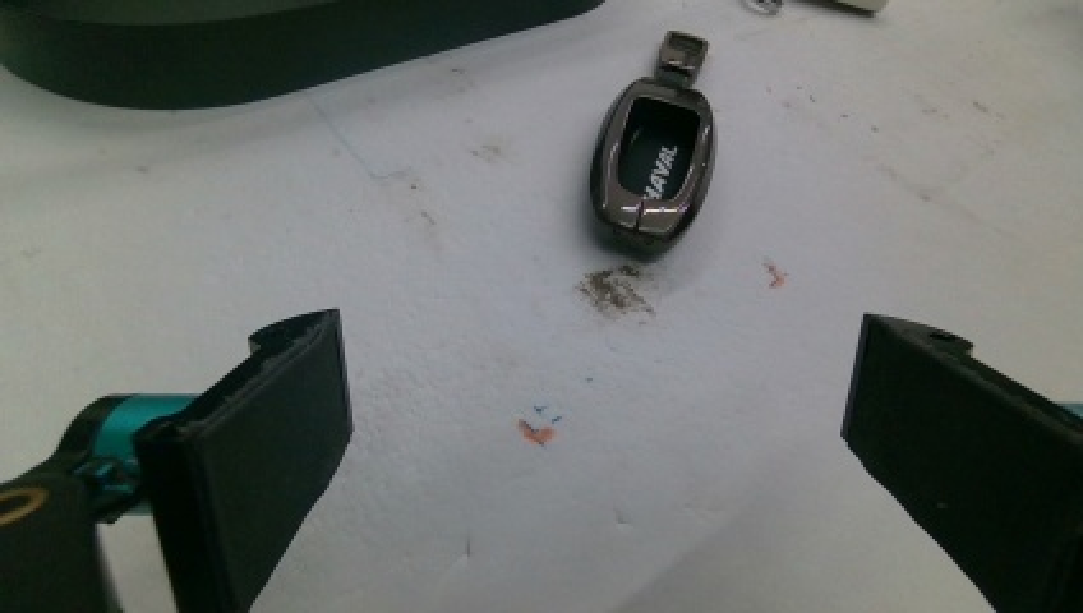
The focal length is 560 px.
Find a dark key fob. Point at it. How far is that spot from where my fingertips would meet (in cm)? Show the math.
Where the fingertips would meet: at (589, 343), depth ≈ 11.4 cm
Dark key fob: at (652, 167), depth ≈ 19.3 cm
Forward = object depth − fingertip depth = 19.3 − 11.4 = 7.9 cm
Right of the fingertips ≈ 2.9 cm
Down from the fingertips ≈ -5.6 cm
Distance = √(forward² + right² + down²) = √(7.9² + 2.9² + (-5.6)²) = 10.1 cm
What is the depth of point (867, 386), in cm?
9.0
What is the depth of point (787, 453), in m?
0.15
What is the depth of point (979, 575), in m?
0.07
